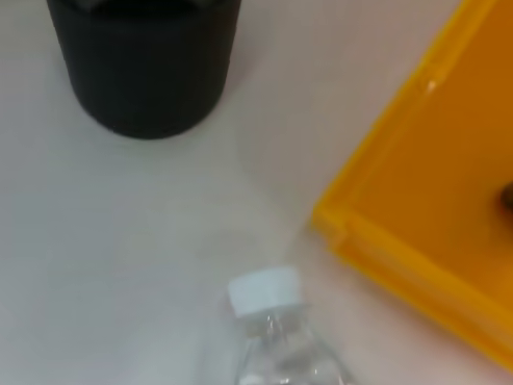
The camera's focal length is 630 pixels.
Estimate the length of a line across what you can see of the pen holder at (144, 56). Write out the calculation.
Physical size ~ 7.0 cm
Opposite edges: (67, 66), (228, 66)
Size in the image = 228 - 67 = 161 px
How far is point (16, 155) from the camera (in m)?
0.310
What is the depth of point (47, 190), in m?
0.306
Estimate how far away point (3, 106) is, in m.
0.315
